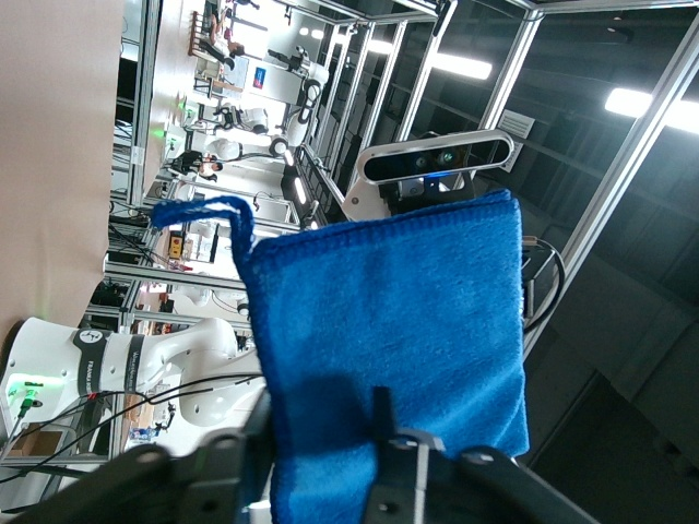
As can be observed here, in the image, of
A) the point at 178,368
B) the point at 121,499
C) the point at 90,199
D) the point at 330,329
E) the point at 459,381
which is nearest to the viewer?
the point at 121,499

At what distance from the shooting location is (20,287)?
0.711m

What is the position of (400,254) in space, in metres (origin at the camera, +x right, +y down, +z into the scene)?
(0.017, -0.004, 0.155)

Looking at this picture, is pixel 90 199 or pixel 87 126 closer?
pixel 87 126

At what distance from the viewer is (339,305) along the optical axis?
0.147 meters

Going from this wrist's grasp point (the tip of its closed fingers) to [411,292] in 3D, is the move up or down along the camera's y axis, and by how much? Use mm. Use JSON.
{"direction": "up", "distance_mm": 53}

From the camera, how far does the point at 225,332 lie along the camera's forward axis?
848 mm

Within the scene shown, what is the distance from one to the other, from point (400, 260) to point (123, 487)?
0.348 ft

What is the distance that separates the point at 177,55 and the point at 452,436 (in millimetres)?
2539

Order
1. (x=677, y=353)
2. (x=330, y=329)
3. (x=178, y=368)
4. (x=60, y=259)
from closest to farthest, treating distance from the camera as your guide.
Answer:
(x=330, y=329) → (x=178, y=368) → (x=60, y=259) → (x=677, y=353)

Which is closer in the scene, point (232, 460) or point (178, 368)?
point (232, 460)

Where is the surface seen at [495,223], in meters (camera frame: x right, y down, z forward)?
(0.060, -0.018, 0.177)

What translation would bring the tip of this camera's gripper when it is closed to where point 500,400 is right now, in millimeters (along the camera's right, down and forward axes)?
(82, 2, 39)

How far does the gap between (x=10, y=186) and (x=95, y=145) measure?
454 millimetres

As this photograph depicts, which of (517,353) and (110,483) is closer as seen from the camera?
(110,483)

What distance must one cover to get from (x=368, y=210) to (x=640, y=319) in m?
2.330

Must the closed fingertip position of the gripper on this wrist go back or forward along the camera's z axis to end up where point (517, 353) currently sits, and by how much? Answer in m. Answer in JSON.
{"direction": "forward", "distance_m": 0.036}

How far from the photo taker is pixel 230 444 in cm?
11.6

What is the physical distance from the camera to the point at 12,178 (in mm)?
627

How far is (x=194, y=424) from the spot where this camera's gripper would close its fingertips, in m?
0.675

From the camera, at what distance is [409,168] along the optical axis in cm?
34.1

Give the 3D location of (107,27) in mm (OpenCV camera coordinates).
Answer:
(-574, -560, 982)

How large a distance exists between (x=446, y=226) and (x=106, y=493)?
5.24 inches

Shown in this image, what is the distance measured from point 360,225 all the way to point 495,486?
0.290 feet

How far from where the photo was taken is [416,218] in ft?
0.522

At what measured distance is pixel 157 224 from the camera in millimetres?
112

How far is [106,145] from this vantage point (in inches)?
44.25
